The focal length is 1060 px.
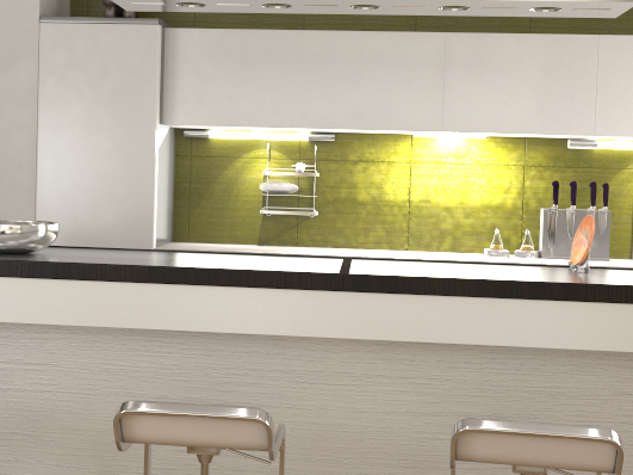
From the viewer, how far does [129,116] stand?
4.56 meters

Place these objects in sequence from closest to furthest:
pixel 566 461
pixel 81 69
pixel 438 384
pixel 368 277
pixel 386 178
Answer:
pixel 566 461
pixel 368 277
pixel 438 384
pixel 81 69
pixel 386 178

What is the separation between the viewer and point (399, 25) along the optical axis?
4.94 meters

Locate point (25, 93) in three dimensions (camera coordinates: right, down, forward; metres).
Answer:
(-1.28, -0.63, 4.58)

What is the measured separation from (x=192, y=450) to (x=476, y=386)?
1.04m

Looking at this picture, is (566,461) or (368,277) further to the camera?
(368,277)

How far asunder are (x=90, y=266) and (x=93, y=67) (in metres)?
1.59

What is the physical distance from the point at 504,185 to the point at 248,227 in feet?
3.98

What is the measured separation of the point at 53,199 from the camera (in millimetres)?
4599

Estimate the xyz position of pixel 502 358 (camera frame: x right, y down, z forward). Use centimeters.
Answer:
(59, 38, 340)

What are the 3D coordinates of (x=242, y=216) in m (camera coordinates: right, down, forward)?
(-0.35, -0.10, 5.03)

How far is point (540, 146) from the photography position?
494 centimetres

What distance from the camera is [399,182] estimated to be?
498 cm

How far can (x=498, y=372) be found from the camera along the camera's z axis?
340 cm

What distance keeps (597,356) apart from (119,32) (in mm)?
2438

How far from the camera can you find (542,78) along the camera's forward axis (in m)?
4.60

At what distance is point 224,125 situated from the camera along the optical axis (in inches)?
184

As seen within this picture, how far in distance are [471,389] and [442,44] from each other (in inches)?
70.2

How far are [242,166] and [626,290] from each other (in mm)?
2296

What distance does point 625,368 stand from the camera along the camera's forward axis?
11.1 feet

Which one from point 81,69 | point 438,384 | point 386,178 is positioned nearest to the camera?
point 438,384

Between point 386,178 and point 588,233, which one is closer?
point 588,233
